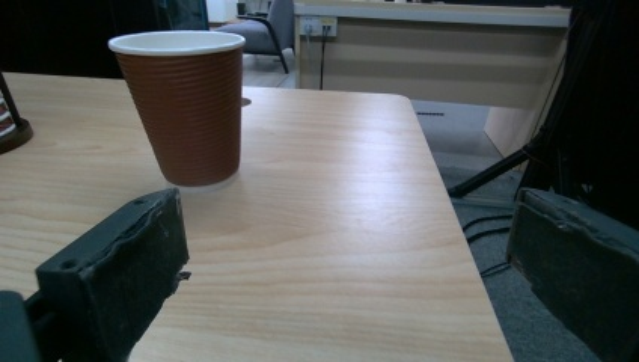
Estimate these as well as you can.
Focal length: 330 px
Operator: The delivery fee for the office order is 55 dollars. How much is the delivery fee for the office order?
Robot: The delivery fee is 55 dollars.
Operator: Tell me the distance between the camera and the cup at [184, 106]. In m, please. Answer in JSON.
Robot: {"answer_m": 0.22}
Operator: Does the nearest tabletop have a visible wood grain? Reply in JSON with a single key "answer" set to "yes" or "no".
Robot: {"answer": "yes"}
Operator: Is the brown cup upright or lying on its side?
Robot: Upright
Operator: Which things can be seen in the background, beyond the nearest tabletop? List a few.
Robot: Grey chair, another desk, power socket, cables
